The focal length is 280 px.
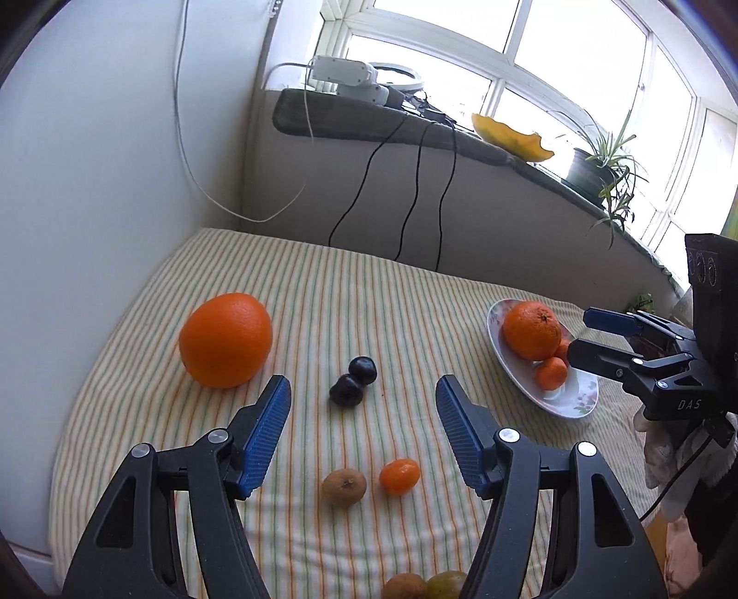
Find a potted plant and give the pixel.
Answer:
[598,171]

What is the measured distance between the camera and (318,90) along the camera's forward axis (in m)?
0.410

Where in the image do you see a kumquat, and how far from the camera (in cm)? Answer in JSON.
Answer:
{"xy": [400, 475], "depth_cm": 15.9}

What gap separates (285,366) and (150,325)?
0.139 m

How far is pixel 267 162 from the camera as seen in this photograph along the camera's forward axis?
1.449ft

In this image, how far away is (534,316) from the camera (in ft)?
0.885

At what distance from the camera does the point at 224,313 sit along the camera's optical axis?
0.583ft

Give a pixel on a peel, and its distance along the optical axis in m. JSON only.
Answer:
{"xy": [509, 134], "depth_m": 0.412}

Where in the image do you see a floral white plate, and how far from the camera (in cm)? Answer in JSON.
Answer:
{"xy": [571, 406], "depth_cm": 23.4}

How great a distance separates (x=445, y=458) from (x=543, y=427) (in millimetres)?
127

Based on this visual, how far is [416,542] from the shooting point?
5.36 inches

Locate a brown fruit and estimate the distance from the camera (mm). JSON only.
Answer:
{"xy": [345, 488], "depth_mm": 144}

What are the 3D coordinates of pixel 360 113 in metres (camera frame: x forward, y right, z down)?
(0.391, -0.005, -0.319)

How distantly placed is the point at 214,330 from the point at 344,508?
0.146 meters

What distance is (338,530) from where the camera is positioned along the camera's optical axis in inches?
5.38

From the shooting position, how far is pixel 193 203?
0.312 m

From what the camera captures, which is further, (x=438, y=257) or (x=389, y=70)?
(x=389, y=70)

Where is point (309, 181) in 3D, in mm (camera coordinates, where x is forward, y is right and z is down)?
(458, -94, -219)

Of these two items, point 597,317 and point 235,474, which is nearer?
point 235,474

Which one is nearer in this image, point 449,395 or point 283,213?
point 449,395

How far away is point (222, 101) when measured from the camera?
0.279 meters

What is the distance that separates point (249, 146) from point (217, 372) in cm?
43.2
